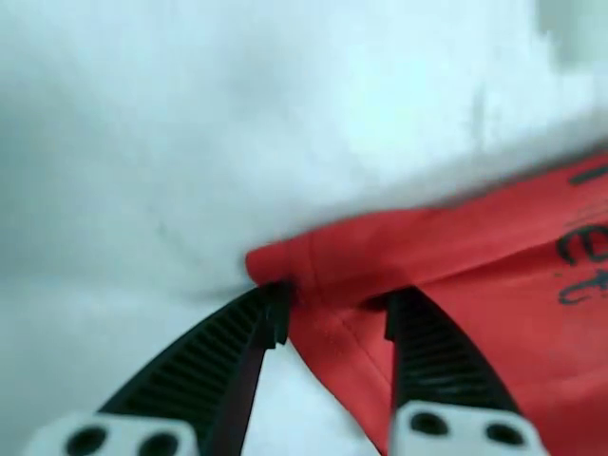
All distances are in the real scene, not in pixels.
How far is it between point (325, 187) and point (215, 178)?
0.03 meters

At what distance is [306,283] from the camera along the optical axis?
0.443 feet

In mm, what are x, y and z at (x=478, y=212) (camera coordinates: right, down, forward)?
(53, -3, 125)

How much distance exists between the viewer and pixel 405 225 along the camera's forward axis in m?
0.13

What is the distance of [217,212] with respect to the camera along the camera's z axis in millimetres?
129

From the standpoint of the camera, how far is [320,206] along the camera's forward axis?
13.1cm

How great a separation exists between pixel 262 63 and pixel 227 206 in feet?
0.14

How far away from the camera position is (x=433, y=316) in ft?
0.36

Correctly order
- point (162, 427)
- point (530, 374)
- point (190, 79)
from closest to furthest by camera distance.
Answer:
1. point (162, 427)
2. point (190, 79)
3. point (530, 374)

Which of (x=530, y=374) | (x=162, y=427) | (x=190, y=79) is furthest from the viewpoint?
(x=530, y=374)

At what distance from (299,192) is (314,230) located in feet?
0.05

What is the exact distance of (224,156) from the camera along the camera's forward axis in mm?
119

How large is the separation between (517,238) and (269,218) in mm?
72

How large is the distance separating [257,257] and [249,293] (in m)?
0.02

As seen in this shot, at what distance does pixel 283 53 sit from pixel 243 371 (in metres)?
0.08

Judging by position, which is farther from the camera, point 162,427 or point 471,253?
point 471,253

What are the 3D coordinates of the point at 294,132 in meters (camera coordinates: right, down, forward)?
(0.000, -0.024, 0.117)

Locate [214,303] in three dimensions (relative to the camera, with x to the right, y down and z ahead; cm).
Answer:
(-2.8, 2.8, 15.1)

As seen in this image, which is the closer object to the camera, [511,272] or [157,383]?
[157,383]

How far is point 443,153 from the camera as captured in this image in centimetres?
12.3

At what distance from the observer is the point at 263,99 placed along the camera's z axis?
0.11 m

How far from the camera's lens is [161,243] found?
134 mm
